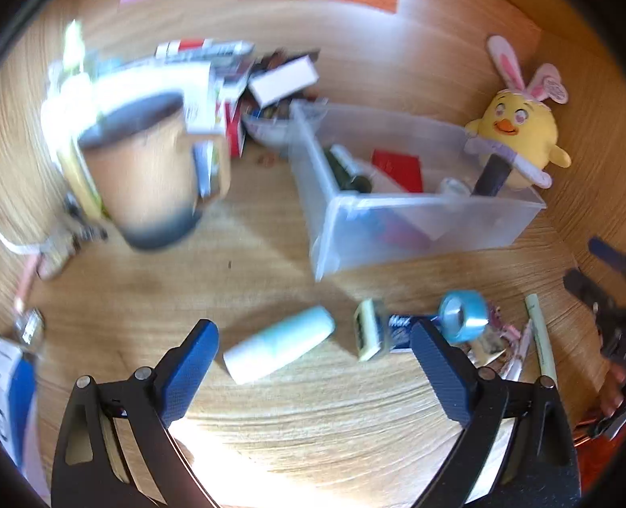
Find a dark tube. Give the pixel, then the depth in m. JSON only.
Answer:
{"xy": [344, 175], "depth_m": 0.194}

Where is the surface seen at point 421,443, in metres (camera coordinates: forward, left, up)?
(0.112, -0.070, -0.123)

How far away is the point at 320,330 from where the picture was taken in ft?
0.491

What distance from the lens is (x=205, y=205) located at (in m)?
0.184

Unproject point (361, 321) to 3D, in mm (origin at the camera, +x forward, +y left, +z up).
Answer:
(146, -30, -41)

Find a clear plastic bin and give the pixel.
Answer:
[431,223]

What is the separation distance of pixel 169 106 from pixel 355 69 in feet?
0.909

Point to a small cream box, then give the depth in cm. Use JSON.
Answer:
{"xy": [369, 329], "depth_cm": 13.8}

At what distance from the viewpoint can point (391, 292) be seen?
0.184 m

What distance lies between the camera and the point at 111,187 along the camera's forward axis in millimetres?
120

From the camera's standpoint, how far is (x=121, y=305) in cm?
15.0

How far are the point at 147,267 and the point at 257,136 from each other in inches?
7.53

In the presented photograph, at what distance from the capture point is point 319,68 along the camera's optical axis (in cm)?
27.3

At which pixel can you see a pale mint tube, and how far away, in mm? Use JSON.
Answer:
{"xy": [279, 345], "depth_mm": 138}

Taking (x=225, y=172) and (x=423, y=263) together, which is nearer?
(x=225, y=172)

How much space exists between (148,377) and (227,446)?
86mm

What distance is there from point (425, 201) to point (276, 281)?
118 millimetres

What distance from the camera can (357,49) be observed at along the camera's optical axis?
0.829 ft

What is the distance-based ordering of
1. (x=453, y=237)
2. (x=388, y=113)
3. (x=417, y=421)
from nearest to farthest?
(x=417, y=421)
(x=453, y=237)
(x=388, y=113)

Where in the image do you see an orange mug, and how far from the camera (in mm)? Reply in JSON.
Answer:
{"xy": [143, 167], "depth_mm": 124}

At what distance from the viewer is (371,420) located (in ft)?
0.406
